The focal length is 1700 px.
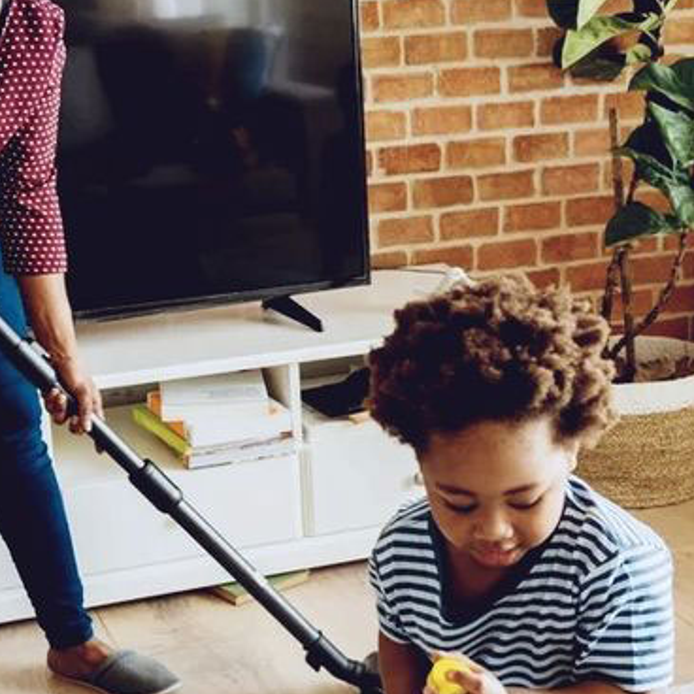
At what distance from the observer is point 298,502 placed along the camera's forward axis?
3369 millimetres

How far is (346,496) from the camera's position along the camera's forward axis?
11.1ft

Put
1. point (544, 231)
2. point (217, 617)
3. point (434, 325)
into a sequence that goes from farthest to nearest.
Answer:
point (544, 231), point (217, 617), point (434, 325)

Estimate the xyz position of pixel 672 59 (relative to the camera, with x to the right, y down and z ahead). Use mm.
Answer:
(758, -669, 3959)

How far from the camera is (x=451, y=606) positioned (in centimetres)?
155

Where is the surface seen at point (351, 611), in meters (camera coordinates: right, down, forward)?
(0.01, 0.51, 3.23)

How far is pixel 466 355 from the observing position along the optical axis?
1414 millimetres

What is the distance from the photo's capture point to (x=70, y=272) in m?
3.26

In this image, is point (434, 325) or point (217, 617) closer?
point (434, 325)

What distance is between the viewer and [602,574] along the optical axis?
4.84ft

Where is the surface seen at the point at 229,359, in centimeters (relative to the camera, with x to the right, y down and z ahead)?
(-22, 2, 324)

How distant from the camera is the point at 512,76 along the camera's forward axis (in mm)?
3822

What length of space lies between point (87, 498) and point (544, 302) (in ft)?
6.21

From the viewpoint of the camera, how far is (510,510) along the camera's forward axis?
1.42 meters

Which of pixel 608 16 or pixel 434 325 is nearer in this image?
pixel 434 325

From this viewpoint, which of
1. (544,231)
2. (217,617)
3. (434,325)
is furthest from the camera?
(544,231)

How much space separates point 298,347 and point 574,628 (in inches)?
72.3

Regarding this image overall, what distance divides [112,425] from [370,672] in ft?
3.09

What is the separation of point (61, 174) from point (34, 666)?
91 centimetres

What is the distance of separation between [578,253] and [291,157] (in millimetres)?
896

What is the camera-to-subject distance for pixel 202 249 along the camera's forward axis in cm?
335

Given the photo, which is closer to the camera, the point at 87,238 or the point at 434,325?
the point at 434,325

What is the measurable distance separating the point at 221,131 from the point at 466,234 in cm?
77
